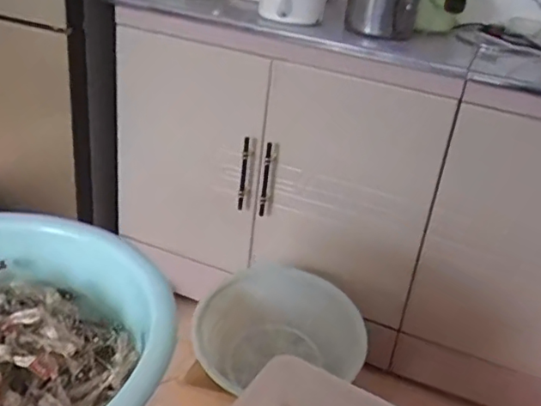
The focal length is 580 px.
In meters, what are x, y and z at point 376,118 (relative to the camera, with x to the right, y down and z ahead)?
(0.209, -0.168, 1.129)

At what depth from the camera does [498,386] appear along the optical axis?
50.83 inches

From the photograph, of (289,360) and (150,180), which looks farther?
(150,180)

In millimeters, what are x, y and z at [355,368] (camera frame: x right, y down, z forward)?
(176, 345, 1200)

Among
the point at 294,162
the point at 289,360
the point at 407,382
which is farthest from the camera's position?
the point at 407,382

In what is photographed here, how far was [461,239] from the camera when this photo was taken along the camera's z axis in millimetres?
1169

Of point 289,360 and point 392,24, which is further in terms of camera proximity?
point 392,24

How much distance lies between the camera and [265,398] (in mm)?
893

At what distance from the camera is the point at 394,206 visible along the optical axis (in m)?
1.194

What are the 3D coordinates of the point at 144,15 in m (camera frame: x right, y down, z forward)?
(-0.264, -0.395, 1.211)

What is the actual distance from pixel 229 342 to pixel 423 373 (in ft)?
1.513

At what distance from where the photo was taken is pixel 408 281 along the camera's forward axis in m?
1.266

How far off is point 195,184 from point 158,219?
167 millimetres

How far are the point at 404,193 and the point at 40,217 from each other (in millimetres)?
833

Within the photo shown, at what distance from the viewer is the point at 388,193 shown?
3.922ft

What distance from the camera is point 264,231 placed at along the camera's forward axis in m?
1.340

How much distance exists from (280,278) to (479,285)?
420 mm

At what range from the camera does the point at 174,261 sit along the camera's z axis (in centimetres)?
149.9

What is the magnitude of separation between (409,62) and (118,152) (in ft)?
2.498

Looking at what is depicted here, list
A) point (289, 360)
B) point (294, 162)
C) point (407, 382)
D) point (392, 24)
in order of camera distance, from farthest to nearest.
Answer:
1. point (407, 382)
2. point (294, 162)
3. point (392, 24)
4. point (289, 360)

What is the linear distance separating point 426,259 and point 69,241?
0.821 m

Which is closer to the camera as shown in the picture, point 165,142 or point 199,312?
point 199,312

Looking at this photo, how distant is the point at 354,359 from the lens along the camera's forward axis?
3.955 feet
